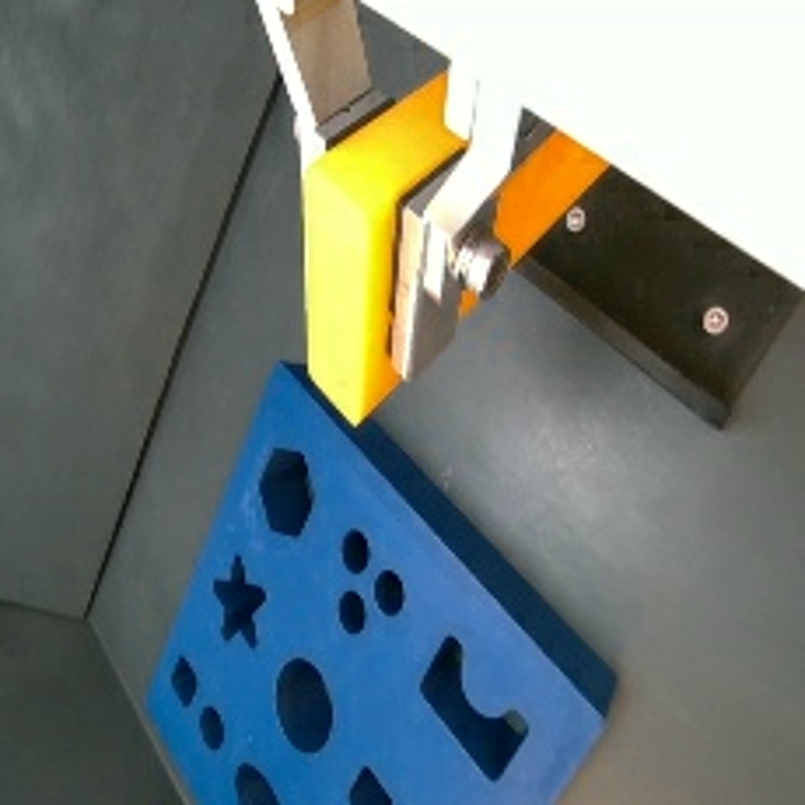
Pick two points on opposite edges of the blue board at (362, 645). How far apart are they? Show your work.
True size ≈ 24.1 cm
Endpoints: (199, 803), (479, 533)
Size in the image = √((479 − 199)² + (803 − 533)²) = 389 px
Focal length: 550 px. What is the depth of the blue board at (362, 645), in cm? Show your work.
Distance from the camera = focal length × true size / size in the image = 550 × 24.1 / 389 = 34.1 cm
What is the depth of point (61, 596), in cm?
51.5
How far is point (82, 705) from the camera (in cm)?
47.7
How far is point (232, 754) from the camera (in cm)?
36.2
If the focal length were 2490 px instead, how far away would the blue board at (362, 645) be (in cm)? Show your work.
Distance from the camera = focal length × true size / size in the image = 2490 × 24.1 / 389 = 154.3 cm
